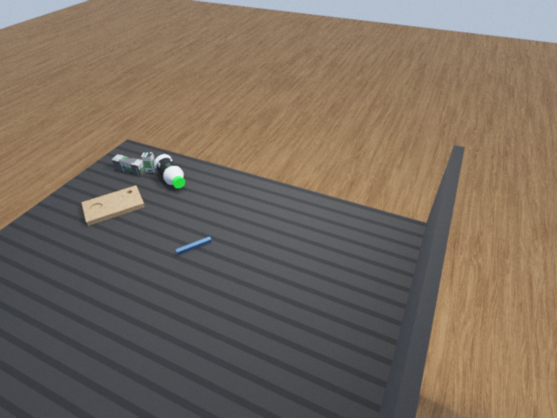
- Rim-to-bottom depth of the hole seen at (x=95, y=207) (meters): 0.005 meters
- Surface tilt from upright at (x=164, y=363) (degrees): 90 deg
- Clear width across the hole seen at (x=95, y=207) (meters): 0.030 meters
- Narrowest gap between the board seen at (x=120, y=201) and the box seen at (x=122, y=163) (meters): 0.056 meters
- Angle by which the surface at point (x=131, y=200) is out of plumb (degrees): 90 deg
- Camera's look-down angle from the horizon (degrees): 43 deg
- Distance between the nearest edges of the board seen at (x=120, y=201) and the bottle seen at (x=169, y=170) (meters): 0.066 meters
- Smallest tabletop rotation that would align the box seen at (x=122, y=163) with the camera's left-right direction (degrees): 21 deg
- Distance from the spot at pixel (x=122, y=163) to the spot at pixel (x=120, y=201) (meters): 0.141 meters
